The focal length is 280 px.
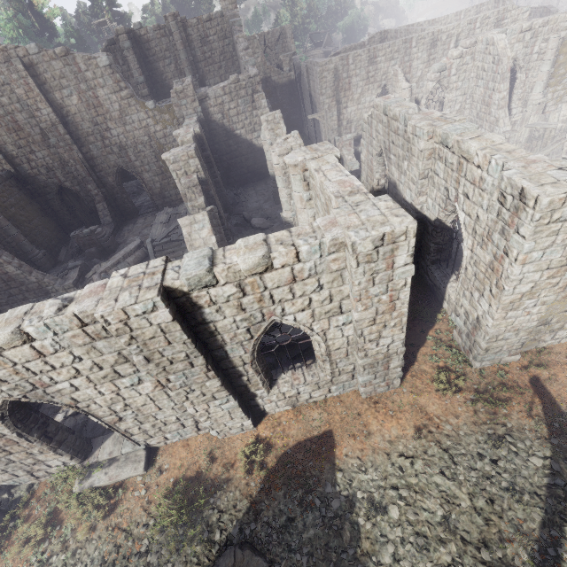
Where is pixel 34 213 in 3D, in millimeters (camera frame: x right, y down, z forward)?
(-18996, -5365, 21594)

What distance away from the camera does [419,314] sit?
11398mm

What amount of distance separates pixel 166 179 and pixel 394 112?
18.3m

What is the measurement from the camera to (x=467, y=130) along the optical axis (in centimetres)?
817

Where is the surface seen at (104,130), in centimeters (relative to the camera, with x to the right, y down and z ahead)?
(-1289, -1098, 2038)

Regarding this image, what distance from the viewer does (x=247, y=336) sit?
273 inches

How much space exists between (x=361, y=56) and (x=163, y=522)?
1172 inches

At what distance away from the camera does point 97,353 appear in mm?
6441

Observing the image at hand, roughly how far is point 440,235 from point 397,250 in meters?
6.31

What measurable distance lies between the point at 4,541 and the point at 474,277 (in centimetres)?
1609

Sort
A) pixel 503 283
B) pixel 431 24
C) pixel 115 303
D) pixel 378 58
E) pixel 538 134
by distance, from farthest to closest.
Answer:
pixel 431 24 > pixel 378 58 > pixel 538 134 > pixel 503 283 > pixel 115 303

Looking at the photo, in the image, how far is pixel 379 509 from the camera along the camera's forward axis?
7.19m

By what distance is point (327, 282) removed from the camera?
246 inches

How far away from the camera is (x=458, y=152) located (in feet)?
26.8

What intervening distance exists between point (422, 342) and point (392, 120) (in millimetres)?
9316

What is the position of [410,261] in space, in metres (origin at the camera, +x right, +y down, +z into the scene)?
(2.60, -0.44, 5.80)

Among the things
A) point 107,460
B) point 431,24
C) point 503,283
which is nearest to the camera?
point 503,283

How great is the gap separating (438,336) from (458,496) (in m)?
4.98

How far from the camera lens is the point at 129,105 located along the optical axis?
19.8m

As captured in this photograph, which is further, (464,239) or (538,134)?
(538,134)

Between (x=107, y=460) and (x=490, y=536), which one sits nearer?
(x=490, y=536)

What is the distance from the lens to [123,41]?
23.6 meters

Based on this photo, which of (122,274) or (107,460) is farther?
(107,460)
